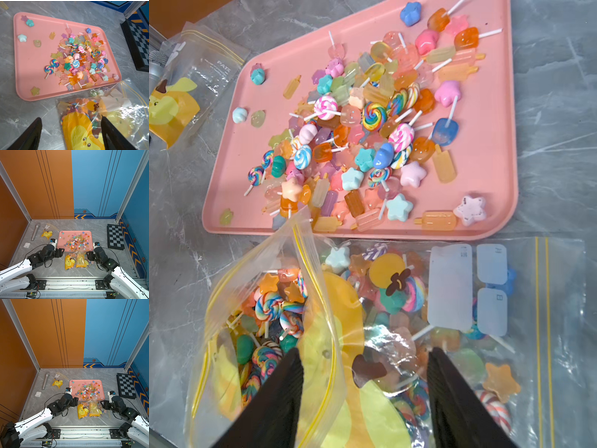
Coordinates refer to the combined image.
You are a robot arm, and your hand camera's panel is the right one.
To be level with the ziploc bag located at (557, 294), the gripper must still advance 67 mm.
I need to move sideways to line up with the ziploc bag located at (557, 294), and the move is 127 mm to the right.
